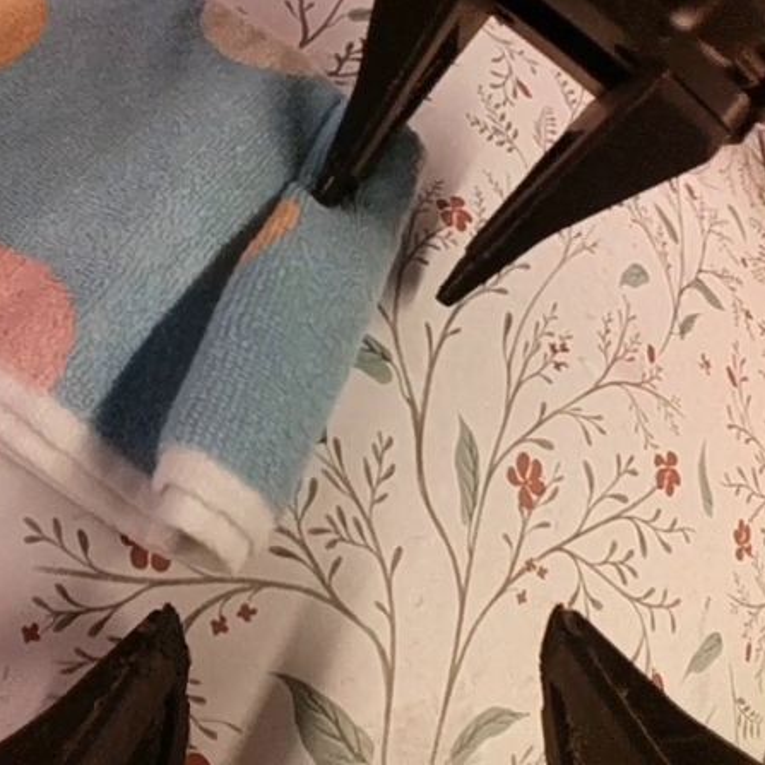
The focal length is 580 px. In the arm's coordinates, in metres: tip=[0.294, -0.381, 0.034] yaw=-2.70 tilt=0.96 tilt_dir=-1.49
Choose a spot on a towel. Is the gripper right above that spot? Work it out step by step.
Towel: pixel (77, 238)
Going straight down, the gripper lands at: (306, 632)
Offset right in the image: about -0.060 m
Offset up in the image: about 0.075 m
Image right, in the arm's axes = (cos(yaw), sin(yaw)) = (cos(-2.70), sin(-2.70)) = (-0.904, -0.427)
Image up, in the arm's axes = (-sin(yaw), cos(yaw)) = (0.427, -0.904)
Move = offset right * image right + offset up * image up = -0.060 * (-0.904, -0.427) + 0.075 * (0.427, -0.904) = (0.086, -0.042) m
Goal = tip + move = (0.294, -0.381) + (0.086, -0.042) = (0.380, -0.423) m
Length of the move = sqrt(0.086^2 + (-0.042)^2) = 0.096 m
Lined up (within 0.02 m)? 0.096 >= 0.02, so no
